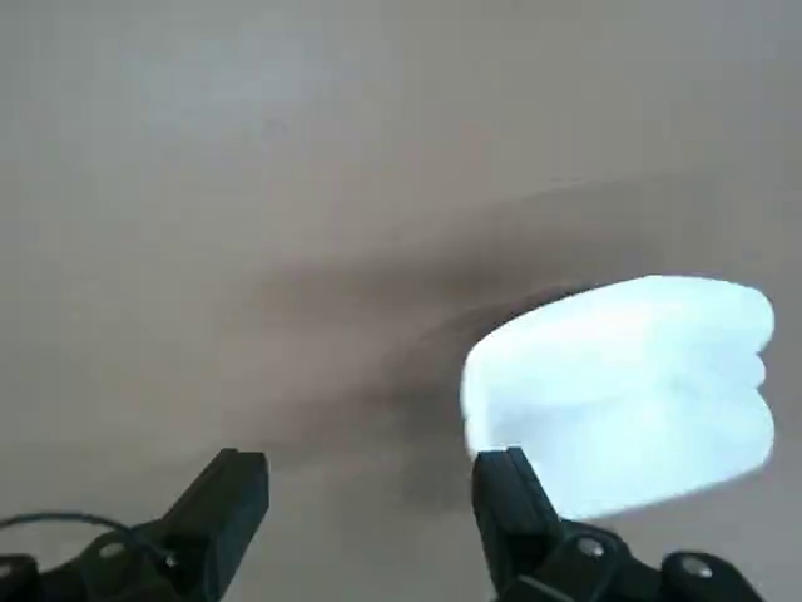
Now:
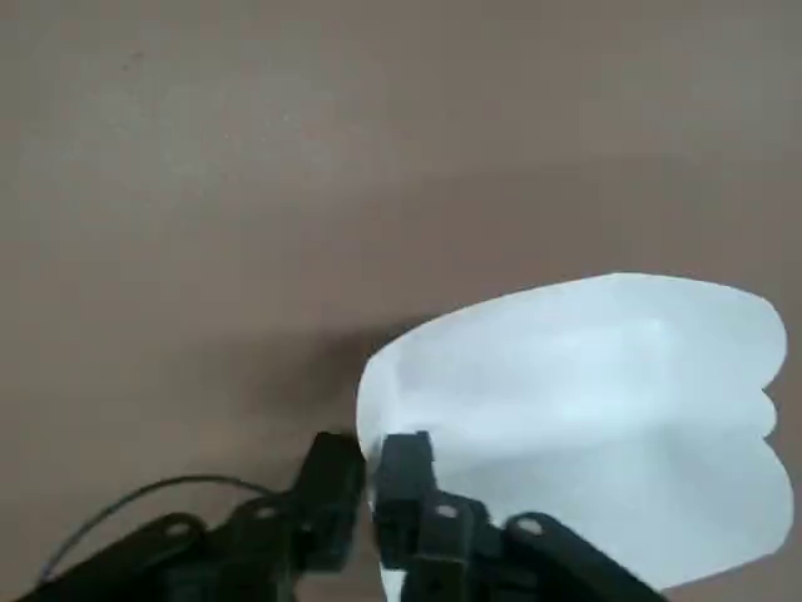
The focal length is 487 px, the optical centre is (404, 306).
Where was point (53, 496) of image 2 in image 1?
[242, 443]
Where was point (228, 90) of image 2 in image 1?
[349, 145]
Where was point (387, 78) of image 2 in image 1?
[469, 125]
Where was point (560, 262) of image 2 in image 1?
[602, 256]
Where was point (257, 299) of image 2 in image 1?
[377, 299]
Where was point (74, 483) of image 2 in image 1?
[256, 434]
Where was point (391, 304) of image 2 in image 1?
[475, 296]
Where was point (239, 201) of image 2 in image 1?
[361, 228]
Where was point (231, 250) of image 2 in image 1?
[357, 264]
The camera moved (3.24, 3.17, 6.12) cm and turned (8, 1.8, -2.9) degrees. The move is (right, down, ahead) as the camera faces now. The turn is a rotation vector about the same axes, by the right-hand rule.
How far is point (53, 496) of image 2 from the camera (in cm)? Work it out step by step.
Same point in image 1: (242, 443)
Lens distortion: small
With the camera's turn undone = (242, 443) rotated by (-8, -1.8, 2.9) degrees = (207, 512)
Disparity in x = 207 − 53 = 154 px
Pixels from centre = 207 − 404 = -197 px
Depth = (focal length × move right − pixels from centre × move ahead) / disparity = (487 × 3.24 − (-197) × 6.12) / 154 = (1577.88 − (-1205.64)) / 154 = 2783.52 / 154 = 18.1 cm
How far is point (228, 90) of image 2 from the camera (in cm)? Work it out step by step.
Same point in image 1: (349, 145)
Lens distortion: small
With the camera's turn undone = (349, 145) rotated by (-8, -1.8, 2.9) degrees = (342, 214)
Disparity in y = 214 − 90 = 124 px
Pixels from centre = 214 − 306 = -92 px
Depth = (focal length × move down − pixels from centre × move ahead) / disparity = (487 × 3.17 − (-92) × 6.12) / 124 = (1543.79 − (-563.04)) / 124 = 2106.83 / 124 = 17.0 cm
